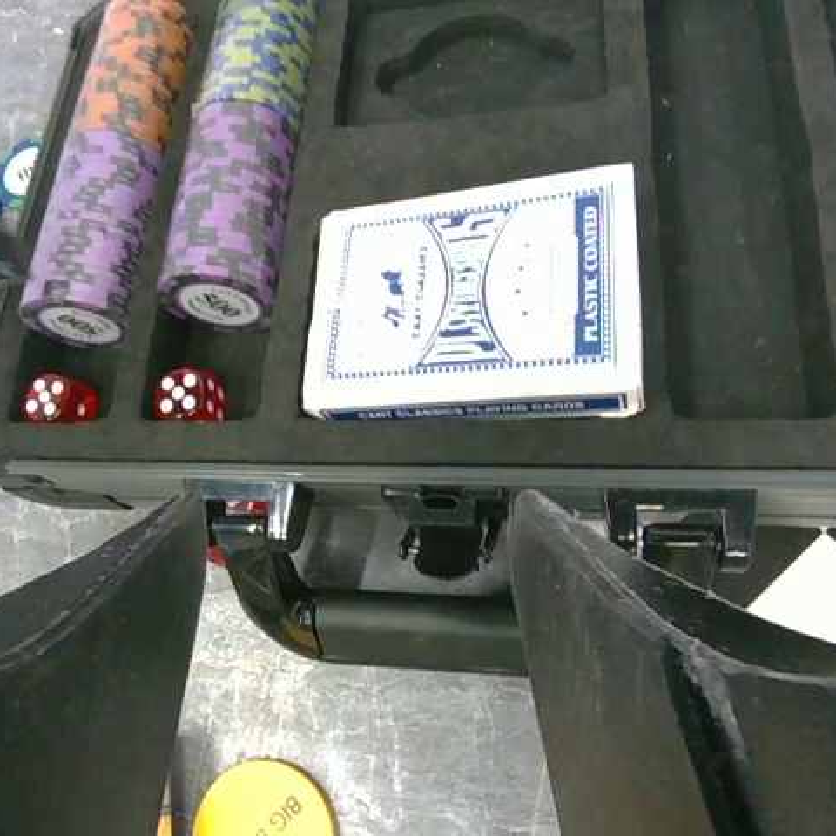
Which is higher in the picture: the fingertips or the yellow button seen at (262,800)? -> The fingertips.
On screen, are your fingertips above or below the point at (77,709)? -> Above.
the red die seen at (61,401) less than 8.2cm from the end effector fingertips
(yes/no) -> No.
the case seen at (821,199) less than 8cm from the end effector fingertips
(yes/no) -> No.
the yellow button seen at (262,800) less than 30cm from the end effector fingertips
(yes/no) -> Yes.
